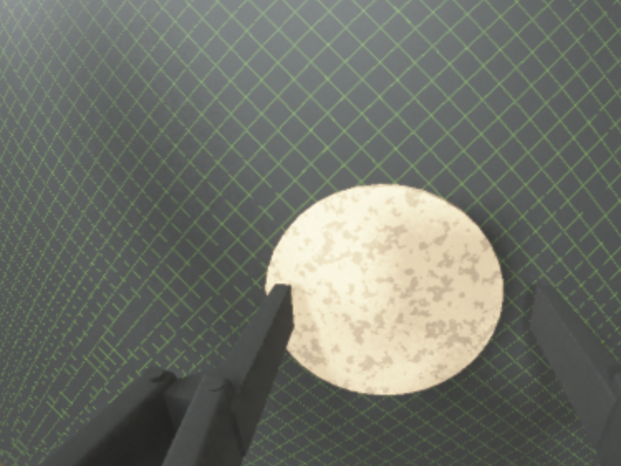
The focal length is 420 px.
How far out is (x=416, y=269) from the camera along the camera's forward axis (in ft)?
0.466

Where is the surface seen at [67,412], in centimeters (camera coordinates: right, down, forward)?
(-15.6, 11.6, 22.1)

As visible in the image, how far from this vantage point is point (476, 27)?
0.115 m

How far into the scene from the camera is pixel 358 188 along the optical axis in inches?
5.44

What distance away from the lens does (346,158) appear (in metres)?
0.138

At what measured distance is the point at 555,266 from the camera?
0.448ft

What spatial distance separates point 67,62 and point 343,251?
0.137 m

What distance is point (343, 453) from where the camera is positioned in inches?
7.27

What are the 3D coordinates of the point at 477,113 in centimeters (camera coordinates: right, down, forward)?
(5.4, -3.8, 12.5)

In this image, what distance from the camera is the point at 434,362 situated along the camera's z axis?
15.4 centimetres

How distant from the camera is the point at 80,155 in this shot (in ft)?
0.520

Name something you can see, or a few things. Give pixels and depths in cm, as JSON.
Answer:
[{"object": "coaster", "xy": [388, 289], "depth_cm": 14.6}]
